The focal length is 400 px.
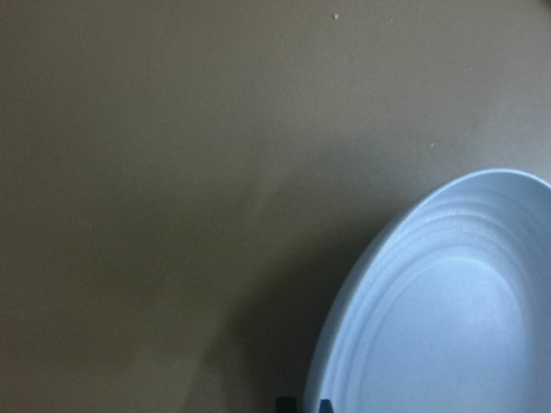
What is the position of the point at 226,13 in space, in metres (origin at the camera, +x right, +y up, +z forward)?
(-0.023, 0.091, 0.186)

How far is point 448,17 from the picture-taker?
237mm

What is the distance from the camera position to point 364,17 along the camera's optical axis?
8.45 inches

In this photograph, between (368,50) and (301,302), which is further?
(368,50)

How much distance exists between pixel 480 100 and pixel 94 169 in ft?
0.723

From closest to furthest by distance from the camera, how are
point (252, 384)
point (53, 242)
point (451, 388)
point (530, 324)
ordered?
point (53, 242)
point (252, 384)
point (451, 388)
point (530, 324)

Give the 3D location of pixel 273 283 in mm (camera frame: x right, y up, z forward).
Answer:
(-1, -35, 187)

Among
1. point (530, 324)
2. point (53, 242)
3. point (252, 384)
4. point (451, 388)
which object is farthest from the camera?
point (530, 324)

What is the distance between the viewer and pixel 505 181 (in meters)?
0.204

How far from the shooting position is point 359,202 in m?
0.207

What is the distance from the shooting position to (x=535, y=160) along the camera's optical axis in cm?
26.0

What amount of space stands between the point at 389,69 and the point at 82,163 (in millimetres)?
163

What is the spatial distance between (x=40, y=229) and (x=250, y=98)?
4.10 inches

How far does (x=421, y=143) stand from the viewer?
225mm

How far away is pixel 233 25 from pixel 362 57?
71 millimetres

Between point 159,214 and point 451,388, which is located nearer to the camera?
point 159,214

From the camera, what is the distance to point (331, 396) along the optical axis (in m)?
0.179

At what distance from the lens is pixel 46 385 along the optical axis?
0.151 m

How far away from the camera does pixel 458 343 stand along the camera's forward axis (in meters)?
0.215

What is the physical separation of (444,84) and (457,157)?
43 mm

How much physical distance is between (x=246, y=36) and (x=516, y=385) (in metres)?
0.241

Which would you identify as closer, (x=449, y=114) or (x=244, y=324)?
(x=244, y=324)

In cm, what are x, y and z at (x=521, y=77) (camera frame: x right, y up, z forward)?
(15.9, 8.6, 25.9)
